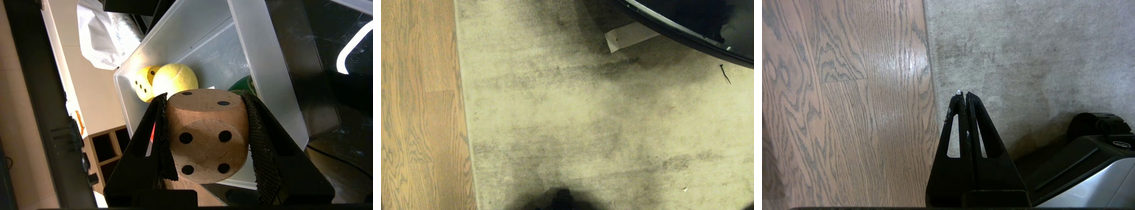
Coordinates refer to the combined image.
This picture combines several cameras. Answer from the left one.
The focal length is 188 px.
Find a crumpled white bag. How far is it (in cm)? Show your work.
Position in the image: (101, 35)
Opposite edges: (79, 36), (138, 31)
Size in the image = √((138 - 79)² + (36 - 31)²) = 59 px
True size ≈ 10.1 cm
Distance = focal length · true size / size in the image = 188 · 10.1 / 59 = 32.2 cm
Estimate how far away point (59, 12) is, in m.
1.060
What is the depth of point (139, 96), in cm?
32.0
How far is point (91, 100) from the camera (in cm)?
110.1
